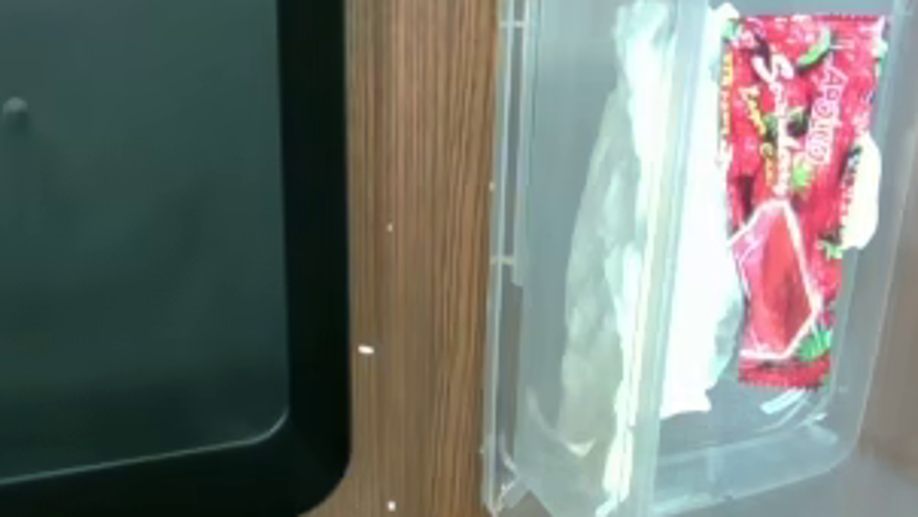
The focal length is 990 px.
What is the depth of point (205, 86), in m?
0.312
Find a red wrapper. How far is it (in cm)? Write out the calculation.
Position in the image: (800, 56)
Opposite edges: (802, 16), (802, 387)
Size in pixels = 387 - 16 = 371 px
Physical size ≈ 12.9 cm
Distance = focal length * physical size / size in pixels = 990 * 12.9 / 371 = 34.4 cm
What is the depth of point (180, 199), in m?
0.321
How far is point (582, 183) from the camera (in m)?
0.324
